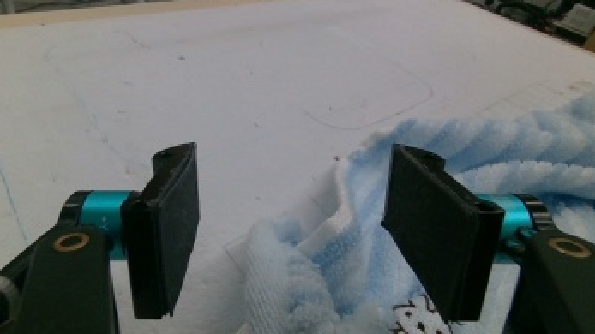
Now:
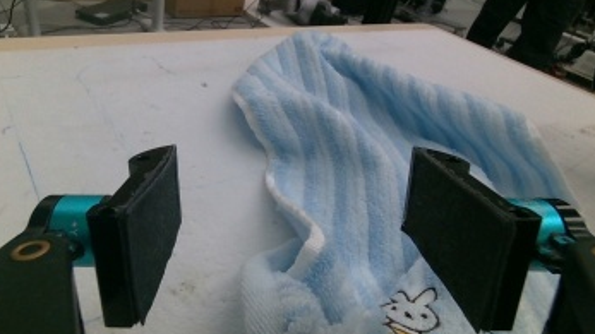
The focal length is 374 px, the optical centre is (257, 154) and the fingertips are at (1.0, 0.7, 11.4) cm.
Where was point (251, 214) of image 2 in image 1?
[233, 192]
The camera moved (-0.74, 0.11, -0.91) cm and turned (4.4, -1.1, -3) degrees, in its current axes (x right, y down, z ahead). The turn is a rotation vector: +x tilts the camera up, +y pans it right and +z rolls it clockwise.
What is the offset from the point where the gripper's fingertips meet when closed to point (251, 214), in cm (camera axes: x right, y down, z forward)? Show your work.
Match in image 1: (233, 192)
Lens distortion: small
Without the rotation = (233, 192) rotated by (-4.4, 1.1, 3) degrees = (237, 220)
Parallax in x = 237 - 251 = -14 px
Pixels from centre = 237 - 257 = -20 px
Depth = (focal length * move right - pixels from centre * move ahead) / parallax = (374 * (-0.74) - (-20) * (-0.91)) / (-14) = (-276.76 - 18.2) / (-14) = -294.96 / (-14) = 21.1 cm
Right of the camera = (x - centre x) * depth / focal length = (251 - 257) * 21.1 / 374 = -0.3 cm
Down from the camera = (y - centre y) * depth / focal length = (214 - 154) * 21.1 / 374 = 3.4 cm
Offset = (right, down, depth) - fingertips = (-0.3, 3.4, 21.1) - (1.0, 0.7, 11.4) = (-1.3, 2.7, 9.7) cm
Between the fingers? no
